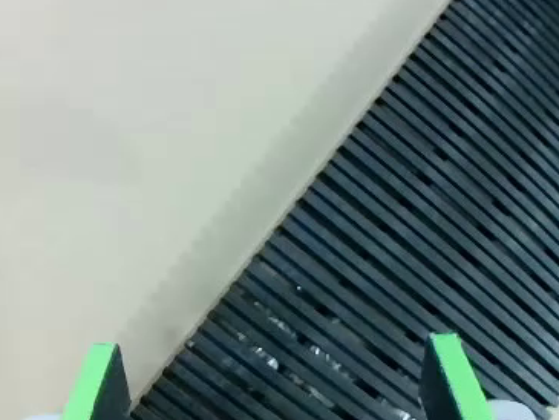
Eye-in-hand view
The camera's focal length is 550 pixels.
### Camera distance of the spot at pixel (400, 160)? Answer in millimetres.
257

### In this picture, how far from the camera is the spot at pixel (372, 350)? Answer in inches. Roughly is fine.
9

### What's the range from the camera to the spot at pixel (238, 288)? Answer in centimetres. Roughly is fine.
24

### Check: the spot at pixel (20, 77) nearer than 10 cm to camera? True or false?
False

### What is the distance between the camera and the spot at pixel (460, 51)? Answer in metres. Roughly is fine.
0.27

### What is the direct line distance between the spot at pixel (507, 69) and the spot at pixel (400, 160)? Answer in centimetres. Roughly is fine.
8

